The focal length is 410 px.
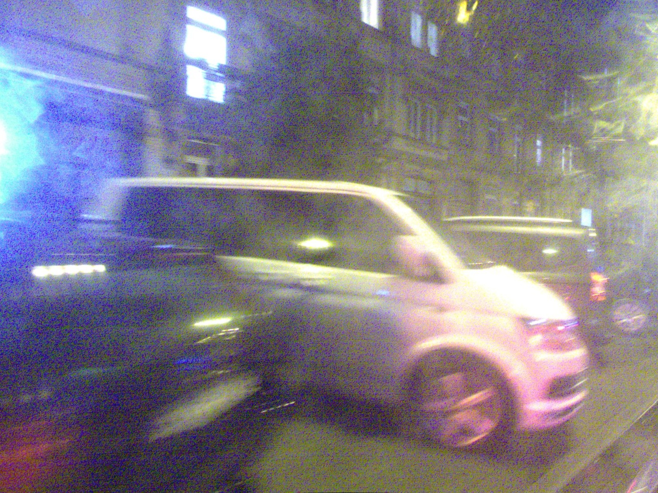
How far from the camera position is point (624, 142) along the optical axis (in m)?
32.6

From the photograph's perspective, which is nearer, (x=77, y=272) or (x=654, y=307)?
(x=77, y=272)

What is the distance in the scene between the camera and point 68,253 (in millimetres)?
1453

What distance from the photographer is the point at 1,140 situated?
878 cm

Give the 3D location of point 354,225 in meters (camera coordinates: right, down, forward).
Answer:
(0.21, -0.16, 3.31)

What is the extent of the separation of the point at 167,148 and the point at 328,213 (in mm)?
8675

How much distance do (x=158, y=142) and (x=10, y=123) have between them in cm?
293

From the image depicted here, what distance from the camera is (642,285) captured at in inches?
249

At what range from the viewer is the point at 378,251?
10.1 feet

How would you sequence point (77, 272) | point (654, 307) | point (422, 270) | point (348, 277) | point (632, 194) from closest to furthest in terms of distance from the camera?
point (77, 272), point (422, 270), point (348, 277), point (654, 307), point (632, 194)

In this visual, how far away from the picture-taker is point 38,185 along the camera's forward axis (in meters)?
9.20

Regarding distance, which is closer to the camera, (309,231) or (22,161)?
(309,231)

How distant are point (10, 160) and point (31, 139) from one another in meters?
0.59

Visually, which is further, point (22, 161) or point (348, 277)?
point (22, 161)

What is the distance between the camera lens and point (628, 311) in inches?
252

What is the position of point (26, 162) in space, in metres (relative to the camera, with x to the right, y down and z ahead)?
(-6.44, -1.74, 9.03)

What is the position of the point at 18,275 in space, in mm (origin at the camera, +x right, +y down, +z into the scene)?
(-999, 89, 1370)

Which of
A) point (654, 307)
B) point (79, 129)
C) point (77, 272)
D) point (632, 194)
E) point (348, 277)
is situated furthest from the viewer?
point (632, 194)

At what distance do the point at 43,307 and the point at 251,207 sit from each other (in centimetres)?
162

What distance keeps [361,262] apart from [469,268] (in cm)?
81

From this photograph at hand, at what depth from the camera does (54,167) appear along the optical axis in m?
9.35

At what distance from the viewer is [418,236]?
9.39 feet

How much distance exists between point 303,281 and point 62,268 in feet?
6.61
